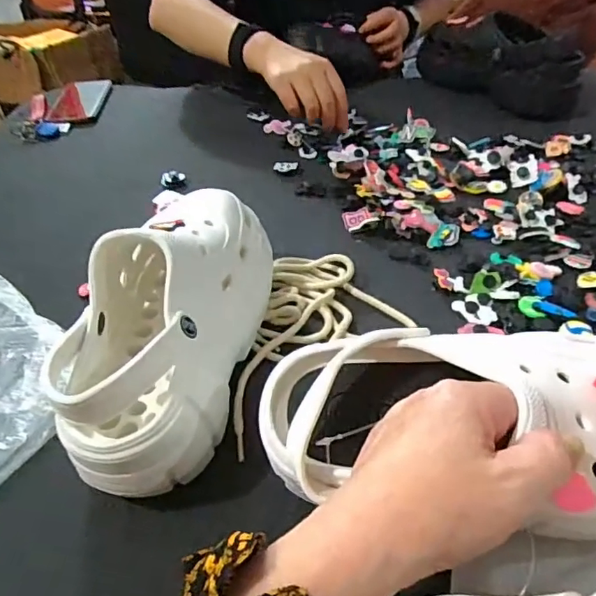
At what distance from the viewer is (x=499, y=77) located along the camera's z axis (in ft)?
2.453

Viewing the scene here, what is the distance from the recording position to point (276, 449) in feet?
0.925

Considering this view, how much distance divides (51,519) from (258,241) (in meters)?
0.267

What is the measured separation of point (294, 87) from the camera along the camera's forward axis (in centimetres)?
63.9

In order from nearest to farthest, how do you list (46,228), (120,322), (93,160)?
1. (120,322)
2. (46,228)
3. (93,160)

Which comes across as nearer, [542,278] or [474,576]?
[474,576]

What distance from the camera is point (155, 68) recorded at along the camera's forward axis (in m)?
2.135

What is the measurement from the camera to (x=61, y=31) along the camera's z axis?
2.215 metres

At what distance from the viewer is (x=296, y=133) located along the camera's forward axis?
696 mm

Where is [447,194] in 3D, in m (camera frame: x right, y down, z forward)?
(0.164, -0.114, 0.580)

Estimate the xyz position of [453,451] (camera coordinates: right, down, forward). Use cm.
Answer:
(6.0, 5.9, 20.2)

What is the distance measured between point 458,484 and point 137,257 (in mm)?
317

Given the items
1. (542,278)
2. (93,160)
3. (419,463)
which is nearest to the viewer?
(419,463)

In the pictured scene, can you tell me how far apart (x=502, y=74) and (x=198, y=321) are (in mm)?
624

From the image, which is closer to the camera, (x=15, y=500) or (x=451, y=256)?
(x=15, y=500)

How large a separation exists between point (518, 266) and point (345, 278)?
0.155m

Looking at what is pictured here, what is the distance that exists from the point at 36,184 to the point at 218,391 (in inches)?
18.10

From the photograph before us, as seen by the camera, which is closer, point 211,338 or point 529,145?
point 211,338

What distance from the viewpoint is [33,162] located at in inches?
27.68

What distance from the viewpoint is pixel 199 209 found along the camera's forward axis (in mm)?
410

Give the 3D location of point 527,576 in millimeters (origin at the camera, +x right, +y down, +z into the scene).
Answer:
(125, 151, 287)

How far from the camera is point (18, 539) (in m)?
0.374

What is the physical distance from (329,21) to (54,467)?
2.585 feet
